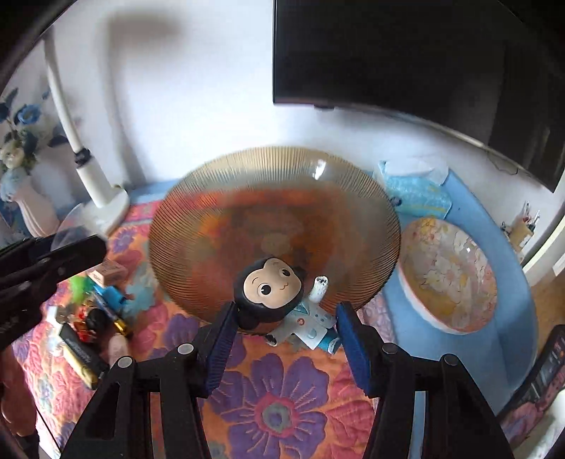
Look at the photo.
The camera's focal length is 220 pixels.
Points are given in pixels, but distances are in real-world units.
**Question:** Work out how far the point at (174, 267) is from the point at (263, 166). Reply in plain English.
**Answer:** A straight line from the point at (174, 267) to the point at (263, 166) would be 19.4 centimetres long.

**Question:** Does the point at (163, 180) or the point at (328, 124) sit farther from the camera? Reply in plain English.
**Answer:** Comparing the point at (163, 180) with the point at (328, 124), the object at greater depth is the point at (163, 180).

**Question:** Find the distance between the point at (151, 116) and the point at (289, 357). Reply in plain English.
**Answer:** The point at (151, 116) and the point at (289, 357) sit about 42.8 centimetres from each other.

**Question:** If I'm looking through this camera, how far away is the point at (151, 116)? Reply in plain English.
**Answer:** The point at (151, 116) is at a depth of 27.9 centimetres.

